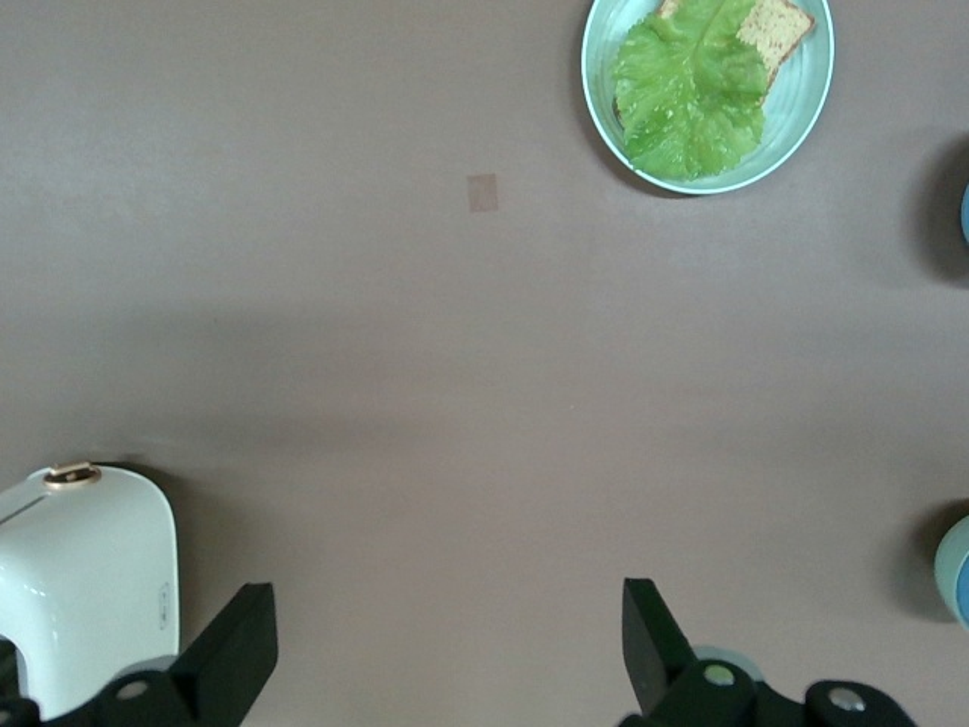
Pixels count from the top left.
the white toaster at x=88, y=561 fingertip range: 38.5 cm
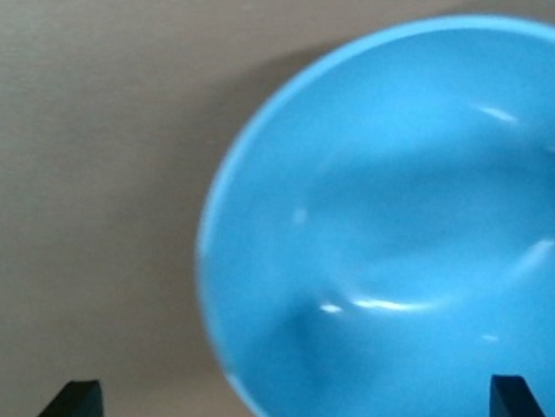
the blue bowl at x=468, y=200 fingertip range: 8.3 cm
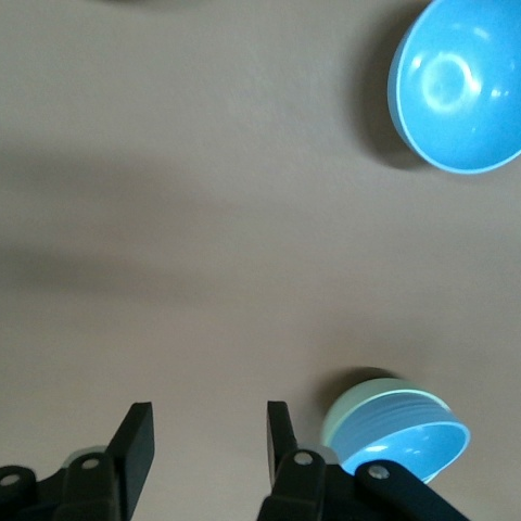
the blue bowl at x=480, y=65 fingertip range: 35.8 cm
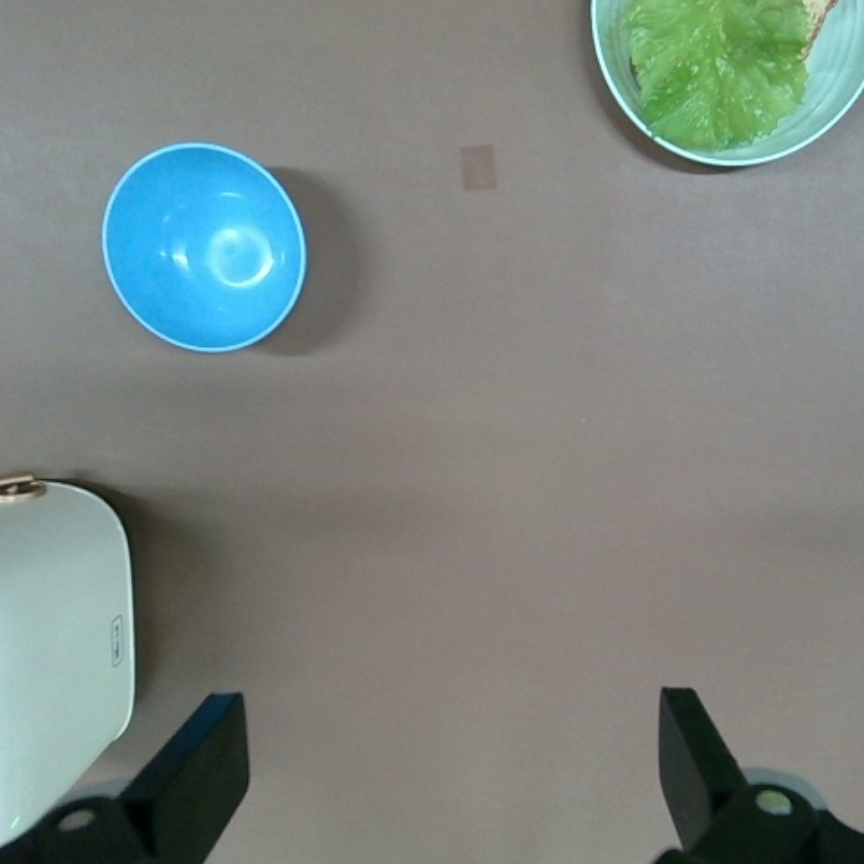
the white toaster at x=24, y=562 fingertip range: 40.9 cm
